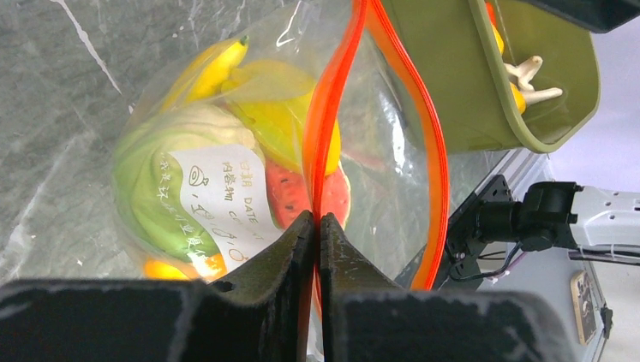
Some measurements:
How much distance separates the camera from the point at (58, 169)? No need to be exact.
Roughly 29 centimeters from the viewpoint.
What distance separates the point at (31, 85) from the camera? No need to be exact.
It's 28 centimeters away.
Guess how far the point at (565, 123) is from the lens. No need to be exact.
Approximately 51 centimeters.
